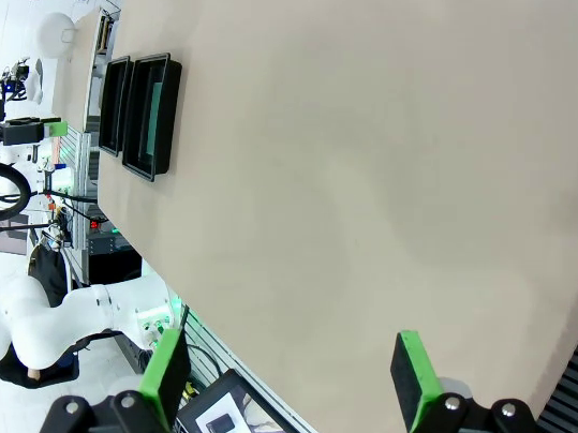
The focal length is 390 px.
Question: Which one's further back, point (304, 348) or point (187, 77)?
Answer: point (187, 77)

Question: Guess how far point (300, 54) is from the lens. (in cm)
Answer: 34.3 cm

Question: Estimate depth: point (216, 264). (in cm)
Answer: 46.9 cm

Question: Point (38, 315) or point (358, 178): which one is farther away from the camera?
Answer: point (38, 315)

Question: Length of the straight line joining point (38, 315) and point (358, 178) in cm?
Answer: 72.6 cm

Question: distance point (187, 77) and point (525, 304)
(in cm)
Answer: 48.8 cm

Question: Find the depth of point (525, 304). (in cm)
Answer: 20.7 cm

